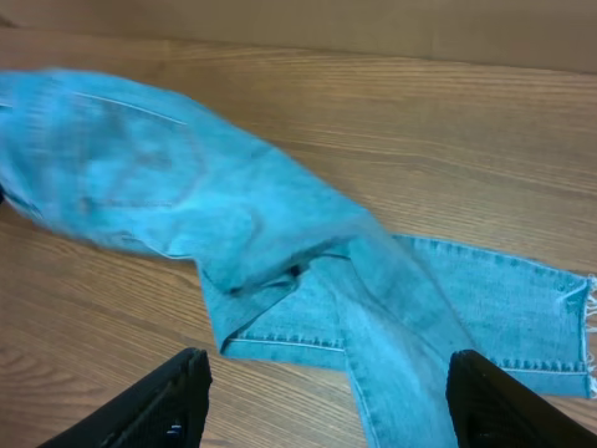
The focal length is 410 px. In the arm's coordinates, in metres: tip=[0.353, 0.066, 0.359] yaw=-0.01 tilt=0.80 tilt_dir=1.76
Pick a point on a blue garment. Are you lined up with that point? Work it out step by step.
Blue garment: at (251, 222)
Where the gripper would land if it went straight down: (395, 371)
Offset right in the image ≈ -0.152 m
Offset up in the image ≈ 0.158 m
Image right, in the arm's axes = (cos(yaw), sin(yaw)) = (cos(-0.01), sin(-0.01)) = (1.000, -0.010)
Image up, in the arm's axes = (-sin(yaw), cos(yaw)) = (0.010, 1.000)
Move = offset right · image right + offset up · image up = -0.152 · (1.000, -0.010) + 0.158 · (0.010, 1.000) = (-0.150, 0.160) m
Target = tip + move = (0.353, 0.066) + (-0.150, 0.160) = (0.203, 0.226) m
Length of the move = √((-0.150)² + 0.160²) = 0.219 m
Lined up (within 0.02 m)? 0.219 ≥ 0.02, so no
